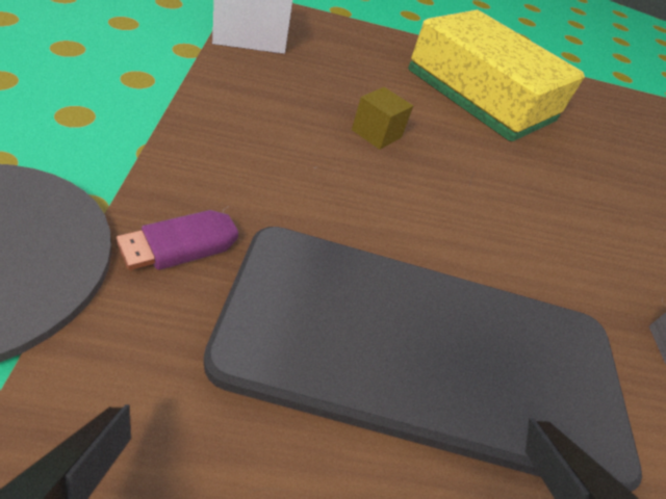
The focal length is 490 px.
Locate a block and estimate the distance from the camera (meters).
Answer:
[252,24], 0.285 meters

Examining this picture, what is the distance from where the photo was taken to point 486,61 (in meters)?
0.278

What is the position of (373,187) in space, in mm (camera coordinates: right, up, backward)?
(19, 29, -232)

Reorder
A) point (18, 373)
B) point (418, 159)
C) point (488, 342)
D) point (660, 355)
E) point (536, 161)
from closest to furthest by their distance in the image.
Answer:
point (18, 373)
point (488, 342)
point (660, 355)
point (418, 159)
point (536, 161)

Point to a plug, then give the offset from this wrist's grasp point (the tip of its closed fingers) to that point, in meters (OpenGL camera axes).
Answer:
(178, 240), offset (-0.054, 0.048, -0.050)

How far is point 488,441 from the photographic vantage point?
149 mm

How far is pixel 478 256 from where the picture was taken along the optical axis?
215 millimetres

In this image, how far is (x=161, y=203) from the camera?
19.7cm

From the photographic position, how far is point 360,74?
30.4 centimetres

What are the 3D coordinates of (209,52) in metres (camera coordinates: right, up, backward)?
(-0.071, 0.114, -0.283)

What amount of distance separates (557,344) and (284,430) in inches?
4.09

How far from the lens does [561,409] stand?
0.531ft

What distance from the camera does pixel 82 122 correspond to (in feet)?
0.732

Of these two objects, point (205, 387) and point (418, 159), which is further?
point (418, 159)

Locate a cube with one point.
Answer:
(381, 117)

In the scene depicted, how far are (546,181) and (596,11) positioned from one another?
35.2 centimetres

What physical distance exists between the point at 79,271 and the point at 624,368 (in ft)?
0.663

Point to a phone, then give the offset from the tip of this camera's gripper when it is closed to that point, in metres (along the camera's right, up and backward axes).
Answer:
(416, 355), offset (0.029, 0.010, -0.040)

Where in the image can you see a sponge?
(493, 73)

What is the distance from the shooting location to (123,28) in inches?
11.24

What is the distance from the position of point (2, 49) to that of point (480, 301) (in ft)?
0.851

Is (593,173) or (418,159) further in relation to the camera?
(593,173)
